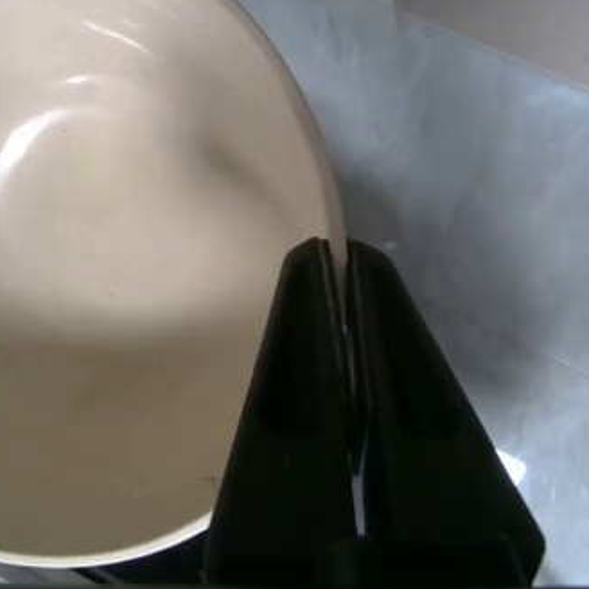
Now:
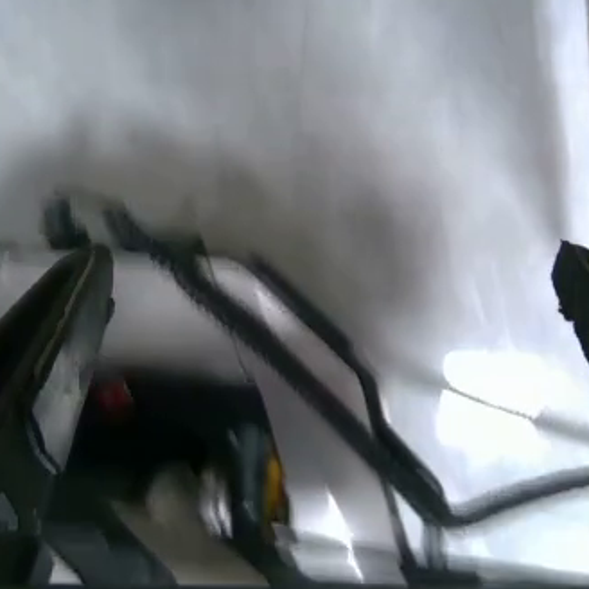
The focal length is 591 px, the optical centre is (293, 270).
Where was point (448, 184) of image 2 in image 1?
[543, 397]
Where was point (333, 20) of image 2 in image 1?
[495, 195]
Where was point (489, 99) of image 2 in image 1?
out of view
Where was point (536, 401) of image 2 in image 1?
out of view
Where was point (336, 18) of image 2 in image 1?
[499, 195]
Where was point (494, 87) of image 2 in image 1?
out of view
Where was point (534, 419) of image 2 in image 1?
out of view
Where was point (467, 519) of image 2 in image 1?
out of view
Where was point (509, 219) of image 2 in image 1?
out of view
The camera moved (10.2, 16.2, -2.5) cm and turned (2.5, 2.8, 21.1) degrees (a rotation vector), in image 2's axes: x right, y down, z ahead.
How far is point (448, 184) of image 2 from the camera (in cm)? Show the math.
Match in image 1: (543, 397)
Lens distortion: small
Without the rotation = (543, 397) rotated by (-2.5, -2.8, -21.1) degrees = (545, 328)
Shift in y = 328 - 184 = 144 px
Pixels from centre = 328 - 270 = 58 px
Depth = (focal length * move down - pixels from centre * move ahead) / shift = (591 * 16.2 - 58 * (-2.5)) / 144 = (9574.2 - (-145)) / 144 = 9719.2 / 144 = 67.5 cm
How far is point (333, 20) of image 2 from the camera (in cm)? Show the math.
Match in image 1: (495, 195)
Lens distortion: small
Without the rotation = (495, 195) rotated by (-2.5, -2.8, -21.1) degrees = (428, 160)
Shift in y = 160 - 20 = 140 px
Pixels from centre = 160 - 270 = -110 px
Depth = (focal length * move down - pixels from centre * move ahead) / shift = (591 * 16.2 - (-110) * (-2.5)) / 140 = (9574.2 - 275) / 140 = 9299.2 / 140 = 66.4 cm
